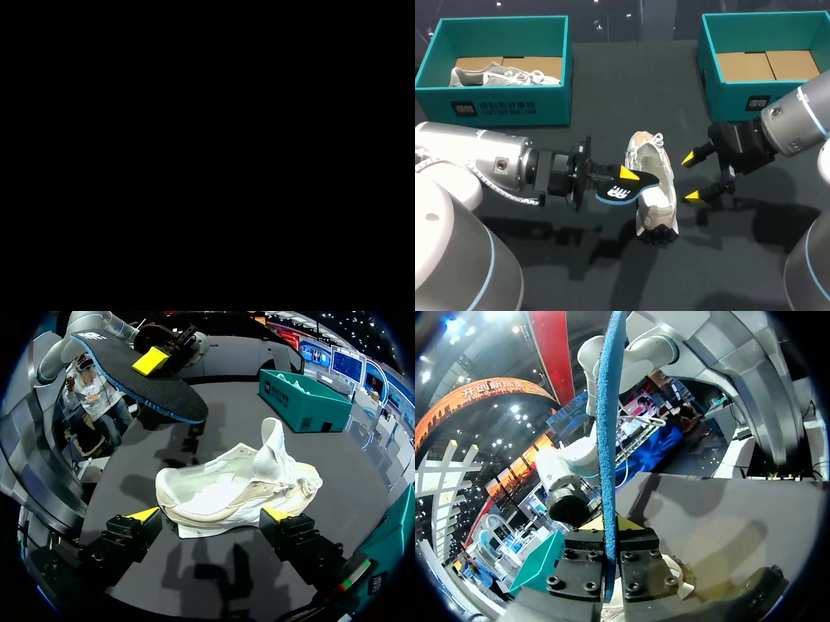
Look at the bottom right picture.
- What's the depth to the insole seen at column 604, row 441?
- Its depth is about 0.06 metres.
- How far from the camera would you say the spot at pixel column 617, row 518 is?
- 0.10 metres from the camera.
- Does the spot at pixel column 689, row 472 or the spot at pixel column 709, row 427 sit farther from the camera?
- It's the spot at pixel column 709, row 427.
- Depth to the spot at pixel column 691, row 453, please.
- 2.24 metres.
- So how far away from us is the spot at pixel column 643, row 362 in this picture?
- Estimated at 0.28 metres.
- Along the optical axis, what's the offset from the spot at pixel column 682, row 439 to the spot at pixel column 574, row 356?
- 0.73 metres, approximately.
